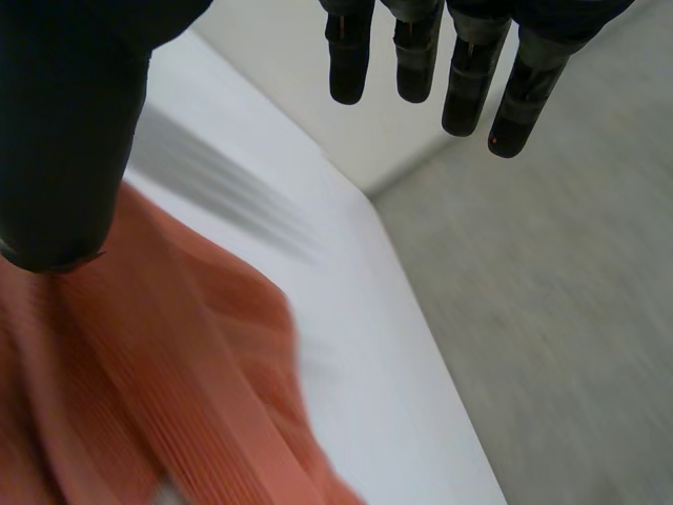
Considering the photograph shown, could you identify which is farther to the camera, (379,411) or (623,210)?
(623,210)

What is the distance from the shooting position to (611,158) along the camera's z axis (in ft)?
1.977

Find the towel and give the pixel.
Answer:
(136, 367)

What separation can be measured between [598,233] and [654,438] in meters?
0.261

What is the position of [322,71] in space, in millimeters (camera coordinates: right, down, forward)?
(-16, -268, 623)

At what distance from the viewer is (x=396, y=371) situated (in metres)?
0.457

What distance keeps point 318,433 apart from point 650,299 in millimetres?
468

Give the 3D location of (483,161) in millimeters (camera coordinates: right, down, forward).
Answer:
(266, -155, 732)

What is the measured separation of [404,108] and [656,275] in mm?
443

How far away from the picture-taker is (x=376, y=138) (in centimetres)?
74.8

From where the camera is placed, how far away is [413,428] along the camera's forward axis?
41.0 cm

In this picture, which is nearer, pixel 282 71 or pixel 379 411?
pixel 379 411

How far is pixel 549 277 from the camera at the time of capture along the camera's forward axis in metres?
0.589

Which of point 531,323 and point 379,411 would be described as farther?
point 531,323

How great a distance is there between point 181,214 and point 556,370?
1.651ft

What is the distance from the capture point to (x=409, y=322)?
598 mm

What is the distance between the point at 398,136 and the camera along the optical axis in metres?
0.757

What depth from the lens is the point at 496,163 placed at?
71.2cm
